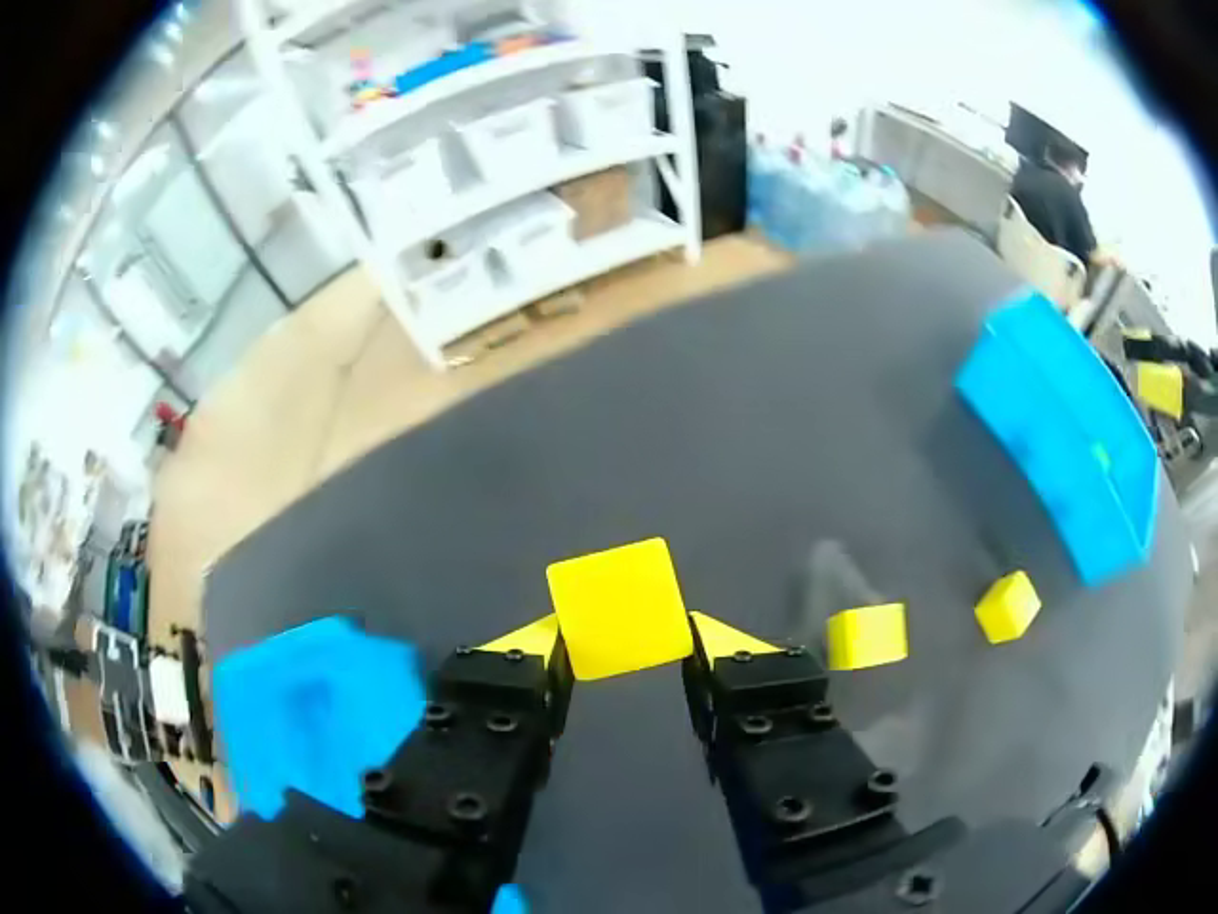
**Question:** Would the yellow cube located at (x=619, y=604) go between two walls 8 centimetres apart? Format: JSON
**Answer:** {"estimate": true}

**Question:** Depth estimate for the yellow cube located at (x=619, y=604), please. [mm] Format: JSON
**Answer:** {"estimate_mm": 106}

